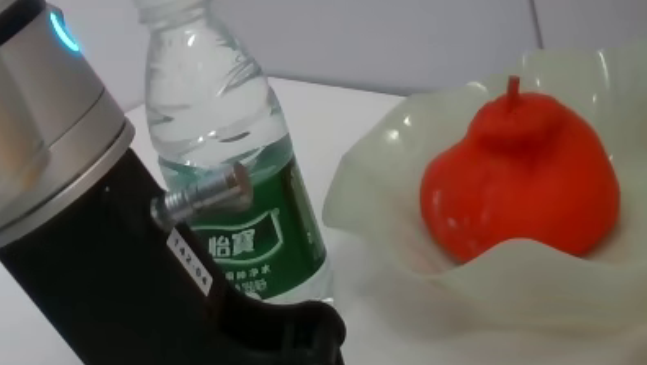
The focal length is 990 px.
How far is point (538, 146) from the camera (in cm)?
43.3
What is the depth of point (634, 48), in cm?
50.7
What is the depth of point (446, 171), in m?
0.45
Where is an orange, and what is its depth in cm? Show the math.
Location: (517, 184)
Edge pixels: (464, 138), (585, 254)
Span in pixels = √((585 - 464)² + (254 - 138)²) = 168 px
True span ≈ 7.2 cm
Depth = focal length × true span / span in pixels = 990 × 7.2 / 168 = 42.4 cm
